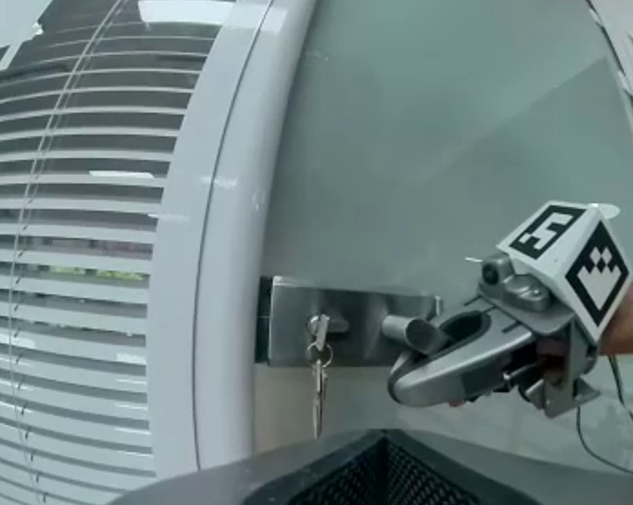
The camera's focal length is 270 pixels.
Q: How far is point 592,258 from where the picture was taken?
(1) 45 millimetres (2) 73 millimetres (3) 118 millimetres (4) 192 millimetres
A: 3
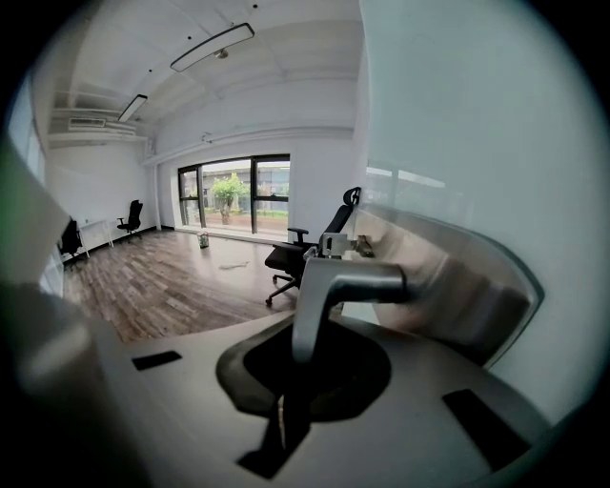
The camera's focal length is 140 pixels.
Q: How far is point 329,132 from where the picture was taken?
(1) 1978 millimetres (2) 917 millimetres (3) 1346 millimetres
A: 1
